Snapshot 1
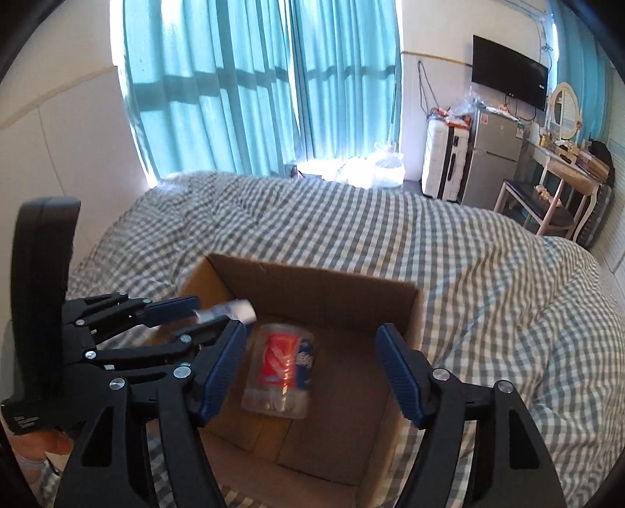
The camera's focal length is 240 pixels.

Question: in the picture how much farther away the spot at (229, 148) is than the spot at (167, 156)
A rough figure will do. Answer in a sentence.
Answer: The camera's distance to the spot at (229, 148) is greater than its distance to the spot at (167, 156) by 342 millimetres.

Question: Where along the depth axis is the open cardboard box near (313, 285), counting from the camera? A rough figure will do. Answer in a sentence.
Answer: The distance between the lens and the open cardboard box near (313, 285) is 221 millimetres.

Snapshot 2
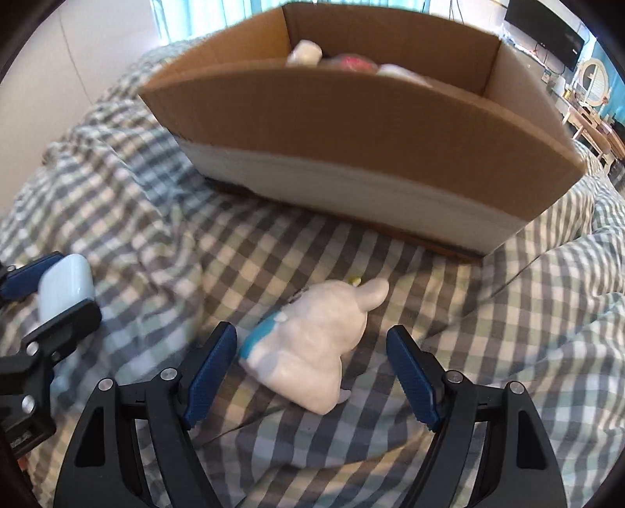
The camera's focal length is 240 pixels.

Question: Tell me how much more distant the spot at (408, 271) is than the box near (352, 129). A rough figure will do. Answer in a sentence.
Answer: Behind the box near (352, 129), at a greater camera distance, sits the spot at (408, 271), by 62 millimetres.

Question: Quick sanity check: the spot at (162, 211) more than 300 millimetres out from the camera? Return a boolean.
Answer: false

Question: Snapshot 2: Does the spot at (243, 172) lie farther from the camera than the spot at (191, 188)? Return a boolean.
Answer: false

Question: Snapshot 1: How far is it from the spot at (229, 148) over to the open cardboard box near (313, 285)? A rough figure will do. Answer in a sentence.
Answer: Taking depth into account, the spot at (229, 148) and the open cardboard box near (313, 285) are 1313 millimetres apart.

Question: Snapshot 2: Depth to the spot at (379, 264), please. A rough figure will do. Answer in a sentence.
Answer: The spot at (379, 264) lies at roughly 147 millimetres from the camera.

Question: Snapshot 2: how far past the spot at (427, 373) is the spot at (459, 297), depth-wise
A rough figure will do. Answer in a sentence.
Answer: The depth offset of the spot at (459, 297) relative to the spot at (427, 373) is 50 millimetres.

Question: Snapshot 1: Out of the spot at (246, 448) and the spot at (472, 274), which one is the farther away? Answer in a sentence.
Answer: Comparing the spot at (472, 274) and the spot at (246, 448), the more distant object is the spot at (472, 274).

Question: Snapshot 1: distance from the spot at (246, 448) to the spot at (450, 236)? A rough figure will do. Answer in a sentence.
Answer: Going straight from the spot at (246, 448) to the spot at (450, 236) covers 408 millimetres.

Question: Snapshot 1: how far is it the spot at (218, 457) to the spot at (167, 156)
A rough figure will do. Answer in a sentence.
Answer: The distance of the spot at (218, 457) from the spot at (167, 156) is about 1145 millimetres.

